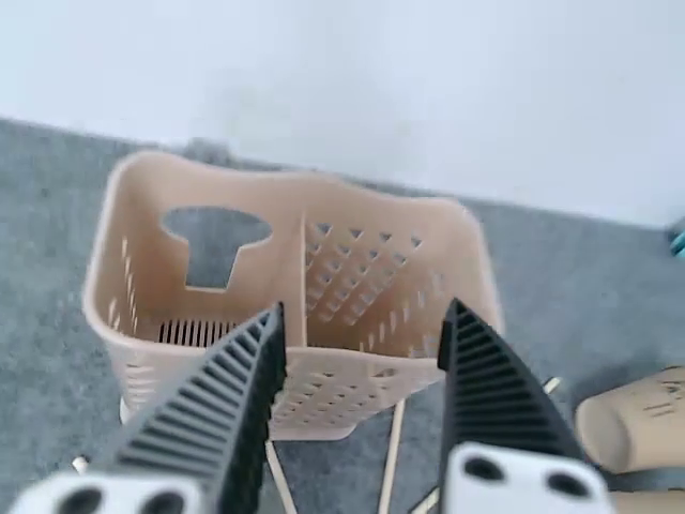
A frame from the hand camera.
Which sits further from the lens, point column 485, row 377 or point column 117, row 46?
=> Of point column 117, row 46 and point column 485, row 377, the one farther from the camera is point column 117, row 46.
Let me know whether point column 560, row 201 is farther from the camera than 30 cm. (yes/no)
=> yes
What's the spatial distance between point column 393, row 490 and point column 117, row 46? Round it.
=> Straight-line distance, point column 393, row 490 to point column 117, row 46: 38 cm.
